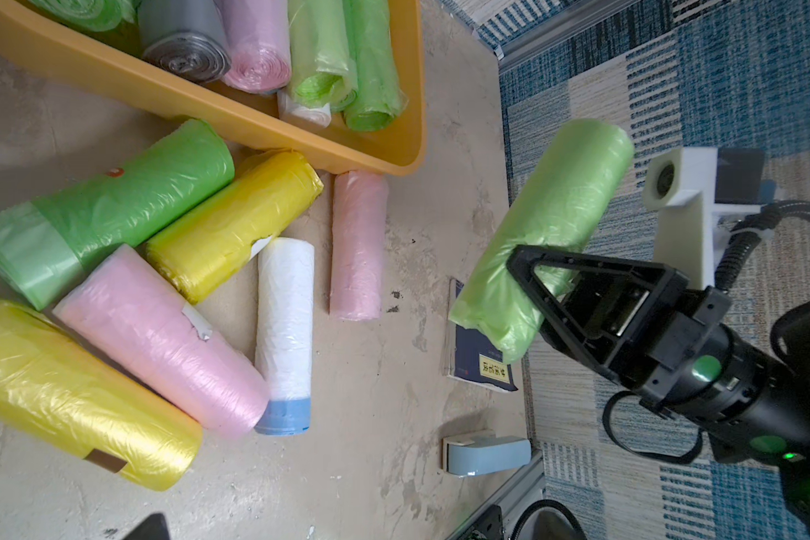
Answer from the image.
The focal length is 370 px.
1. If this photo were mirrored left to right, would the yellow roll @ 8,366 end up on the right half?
yes
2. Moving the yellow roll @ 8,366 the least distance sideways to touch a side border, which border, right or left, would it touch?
left
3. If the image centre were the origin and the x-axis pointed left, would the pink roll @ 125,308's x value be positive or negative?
positive
